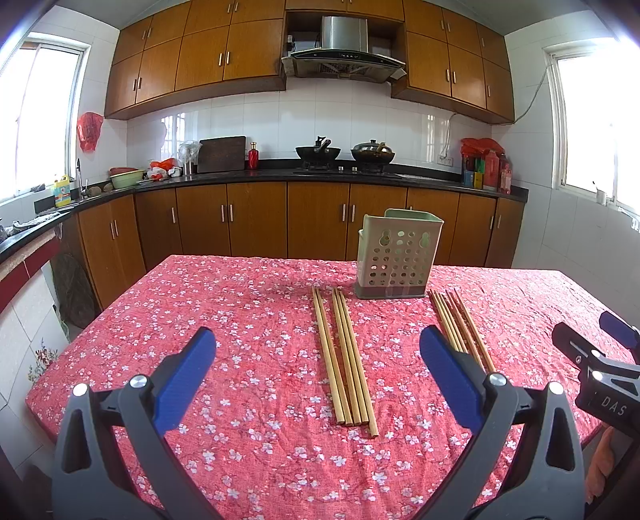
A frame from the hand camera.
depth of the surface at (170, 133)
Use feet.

5.6 feet

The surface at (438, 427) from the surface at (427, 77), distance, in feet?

6.6 feet

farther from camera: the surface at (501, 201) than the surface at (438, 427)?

Yes

